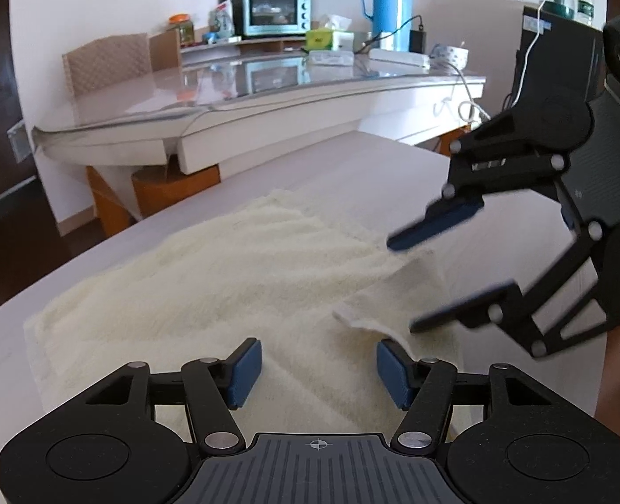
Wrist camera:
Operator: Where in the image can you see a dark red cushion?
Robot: I can't find the dark red cushion in this picture.
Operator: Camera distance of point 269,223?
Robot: around 28.6 cm
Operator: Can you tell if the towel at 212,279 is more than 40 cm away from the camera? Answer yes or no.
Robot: no
